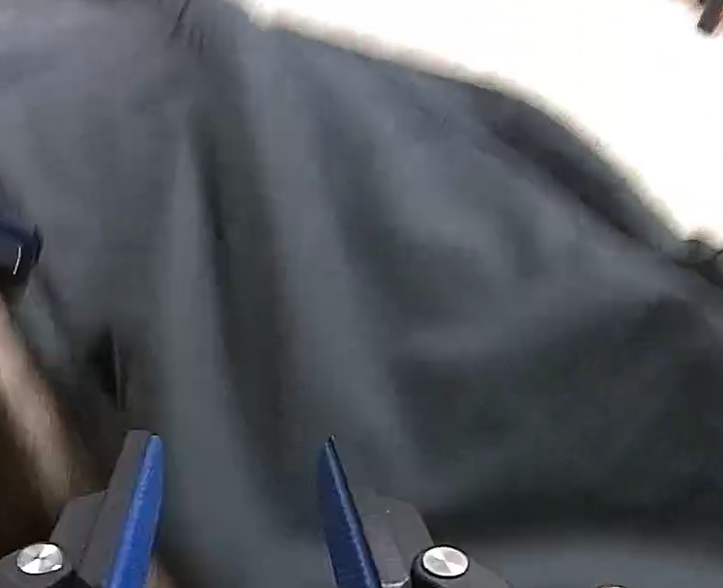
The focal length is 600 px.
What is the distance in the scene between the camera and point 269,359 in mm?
189

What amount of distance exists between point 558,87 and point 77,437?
29.5 cm

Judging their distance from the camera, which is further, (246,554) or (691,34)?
(691,34)

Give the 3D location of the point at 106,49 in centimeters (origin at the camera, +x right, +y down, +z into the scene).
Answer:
(-14.1, -14.3, 30.2)

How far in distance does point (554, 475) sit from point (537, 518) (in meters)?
0.013

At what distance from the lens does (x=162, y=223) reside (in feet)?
0.712

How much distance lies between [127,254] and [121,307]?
0.024m

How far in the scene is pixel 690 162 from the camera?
0.930 ft

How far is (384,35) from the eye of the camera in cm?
33.2

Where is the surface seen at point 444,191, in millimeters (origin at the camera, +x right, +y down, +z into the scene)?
(34, -40, 234)

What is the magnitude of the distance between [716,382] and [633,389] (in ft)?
0.103

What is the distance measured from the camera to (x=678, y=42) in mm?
377

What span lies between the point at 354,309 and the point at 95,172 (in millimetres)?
133

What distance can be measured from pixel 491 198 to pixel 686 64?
0.252 m

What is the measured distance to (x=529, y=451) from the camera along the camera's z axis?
171mm

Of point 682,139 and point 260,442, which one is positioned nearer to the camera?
point 260,442

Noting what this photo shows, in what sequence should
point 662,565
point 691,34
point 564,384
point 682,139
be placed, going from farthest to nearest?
1. point 691,34
2. point 682,139
3. point 564,384
4. point 662,565

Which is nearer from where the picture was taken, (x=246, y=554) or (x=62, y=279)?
(x=246, y=554)

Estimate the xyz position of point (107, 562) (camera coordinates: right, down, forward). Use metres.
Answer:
(-0.033, 0.037, 0.071)

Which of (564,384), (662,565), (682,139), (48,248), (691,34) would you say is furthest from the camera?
(691,34)

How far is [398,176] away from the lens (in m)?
0.236

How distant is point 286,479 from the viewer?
0.545ft

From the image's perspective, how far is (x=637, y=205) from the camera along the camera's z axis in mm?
238
